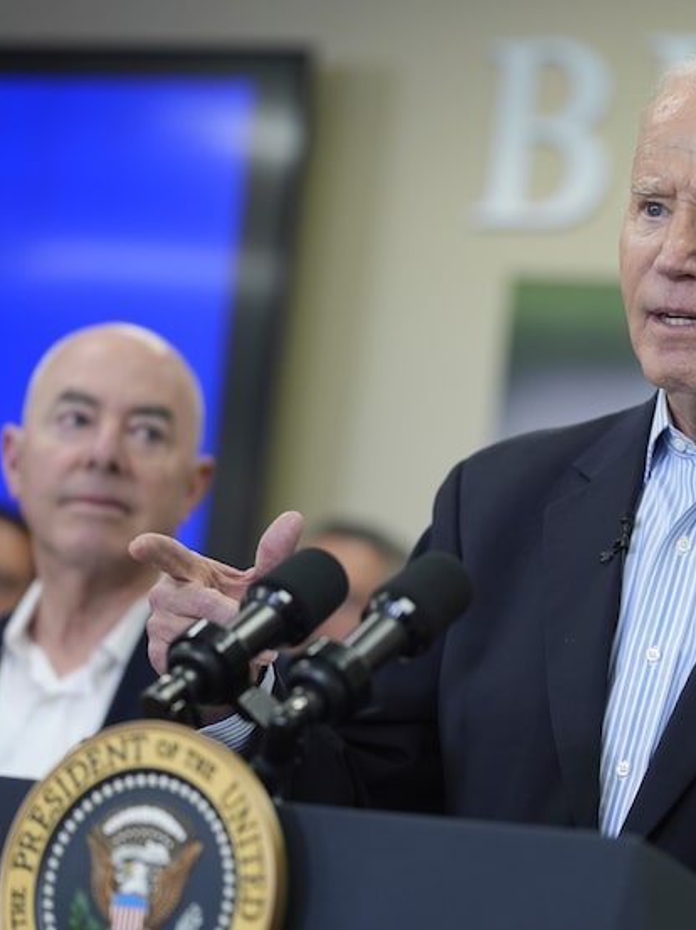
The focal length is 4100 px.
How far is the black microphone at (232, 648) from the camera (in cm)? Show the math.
Edges: (143, 717), (340, 562)
Physical size across the line of sight ≈ 22.0 cm
Size in the image = sqrt((340 - 143)^2 + (717 - 562)^2) = 251 px
Depth = focal length * physical size / size in the image = 4100 * 22.0 / 251 = 359.4 cm
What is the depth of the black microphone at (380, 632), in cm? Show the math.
Edges: (272, 727), (464, 568)
Physical size across the line of sight ≈ 21.5 cm
Size in the image = sqrt((464 - 272)^2 + (727 - 568)^2) = 249 px
Depth = focal length * physical size / size in the image = 4100 * 21.5 / 249 = 354.0 cm
